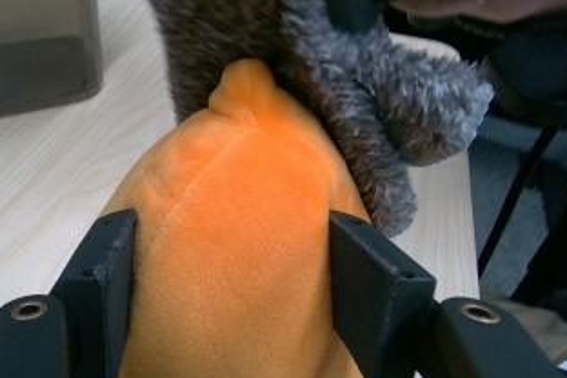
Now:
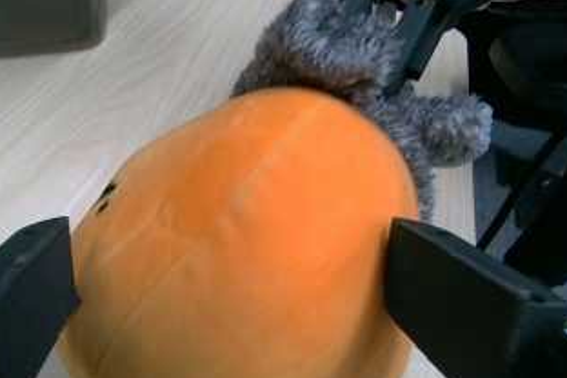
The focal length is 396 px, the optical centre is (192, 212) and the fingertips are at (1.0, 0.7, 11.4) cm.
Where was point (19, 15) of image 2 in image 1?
[21, 75]
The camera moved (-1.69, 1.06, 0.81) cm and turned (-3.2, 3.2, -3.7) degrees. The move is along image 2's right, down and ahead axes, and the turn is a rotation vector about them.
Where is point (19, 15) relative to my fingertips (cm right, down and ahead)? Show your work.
Same point in image 1: (21, 75)
Lens distortion: small
Corrected for the turn = (21, 75) rotated by (3.2, -3.2, 3.7) degrees = (0, 34)
Parallax in x = 0 − 19 = -19 px
Pixels from centre = 0 − 192 = -192 px
Depth = (focal length × move right − pixels from centre × move ahead) / parallax = (396 × (-1.69) − (-192) × 0.81) / (-19) = (-669.24 − (-155.52)) / (-19) = -513.72 / (-19) = 27.0 cm
Right of the camera ≈ -12.0 cm
Down from the camera ≈ -13.6 cm
Offset = (right, down, depth) − fingertips = (-12.0, -13.6, 27.0) − (1.0, 0.7, 11.4) = (-13.0, -14.3, 15.6) cm
Between the fingers? no
